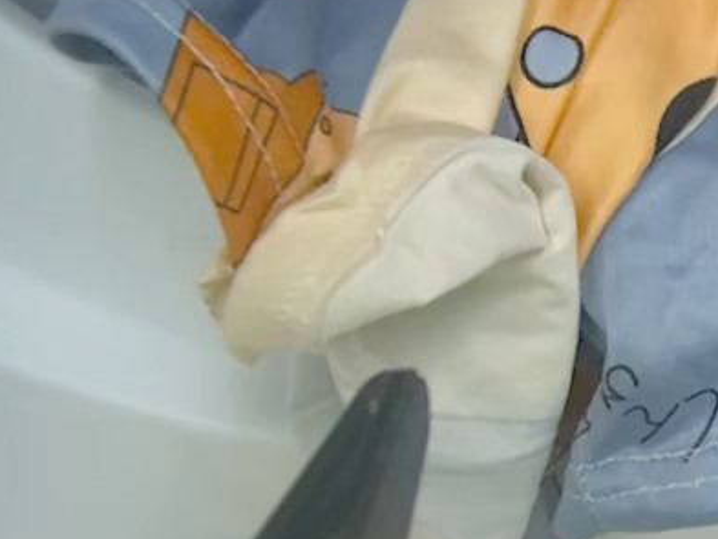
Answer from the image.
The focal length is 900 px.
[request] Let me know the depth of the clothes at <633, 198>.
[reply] The clothes at <633, 198> appears at a camera distance of 17.1 cm.
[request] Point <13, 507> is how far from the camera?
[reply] From where the picture was taken, point <13, 507> is about 28.5 cm away.
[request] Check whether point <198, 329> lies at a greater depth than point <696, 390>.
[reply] yep
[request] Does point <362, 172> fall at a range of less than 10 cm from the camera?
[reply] nope
